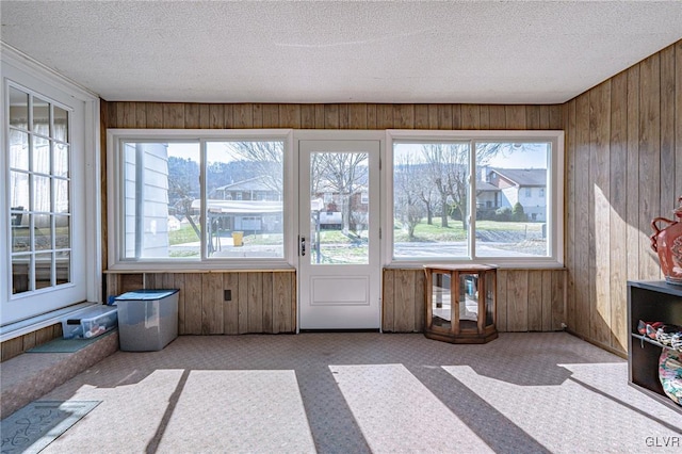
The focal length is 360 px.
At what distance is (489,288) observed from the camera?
3.58 metres

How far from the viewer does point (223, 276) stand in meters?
3.76

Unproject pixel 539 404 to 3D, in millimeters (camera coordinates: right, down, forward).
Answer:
(1288, 1150, 2301)

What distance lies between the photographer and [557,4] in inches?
81.2

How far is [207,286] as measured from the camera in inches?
148

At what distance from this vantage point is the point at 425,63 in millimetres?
2816

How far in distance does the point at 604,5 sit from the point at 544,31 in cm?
34

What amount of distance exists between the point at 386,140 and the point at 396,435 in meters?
2.76

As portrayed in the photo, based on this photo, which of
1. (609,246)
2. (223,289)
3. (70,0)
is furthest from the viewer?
(223,289)

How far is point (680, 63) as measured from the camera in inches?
98.7

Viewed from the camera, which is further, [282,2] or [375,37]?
[375,37]

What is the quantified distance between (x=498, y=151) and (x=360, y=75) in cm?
184

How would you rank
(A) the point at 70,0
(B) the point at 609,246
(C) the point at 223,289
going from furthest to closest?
(C) the point at 223,289 > (B) the point at 609,246 > (A) the point at 70,0

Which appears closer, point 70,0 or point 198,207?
point 70,0

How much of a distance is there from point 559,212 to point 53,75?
5.00 meters

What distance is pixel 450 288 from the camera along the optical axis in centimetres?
350

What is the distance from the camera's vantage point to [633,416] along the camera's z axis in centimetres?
216

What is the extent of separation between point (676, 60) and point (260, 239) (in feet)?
12.3

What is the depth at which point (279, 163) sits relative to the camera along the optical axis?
382 cm

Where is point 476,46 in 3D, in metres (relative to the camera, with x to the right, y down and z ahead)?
(0.98, -1.30, 2.55)

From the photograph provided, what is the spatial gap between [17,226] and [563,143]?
5.10 metres

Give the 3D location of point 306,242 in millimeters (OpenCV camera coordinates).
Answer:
(-371, 165, 3799)

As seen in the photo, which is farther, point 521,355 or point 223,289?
point 223,289
